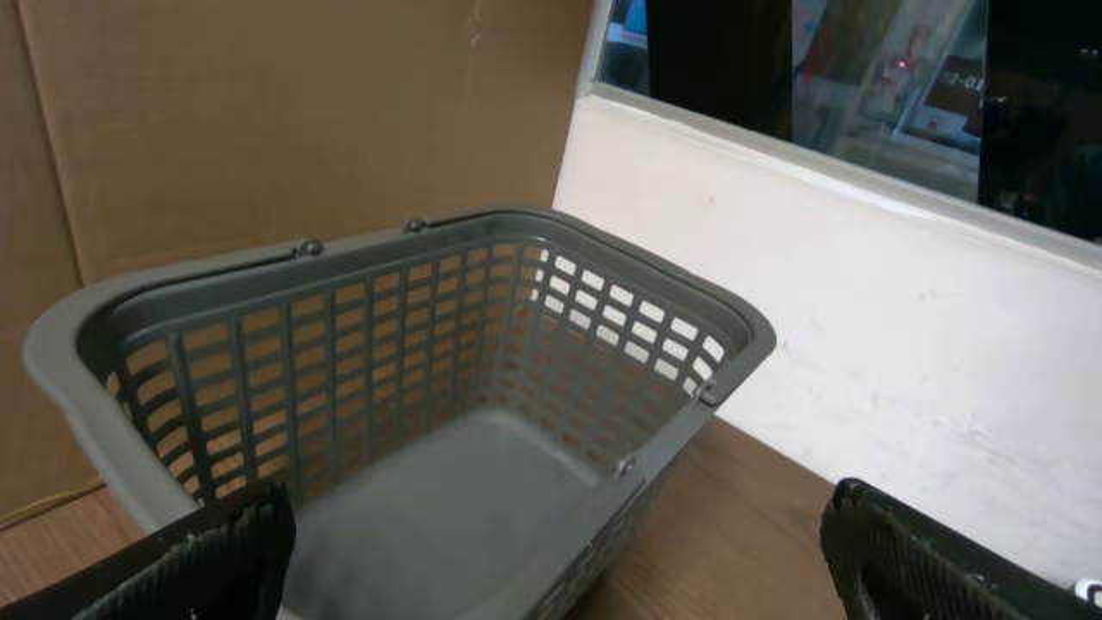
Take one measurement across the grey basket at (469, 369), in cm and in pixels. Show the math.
Real size ≈ 32.6 cm
Opposite edges: (66, 414), (711, 414)
Apparent size = 711 - 66 = 645 px
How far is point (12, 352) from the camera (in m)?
0.418
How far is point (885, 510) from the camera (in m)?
0.079
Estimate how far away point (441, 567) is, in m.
0.489
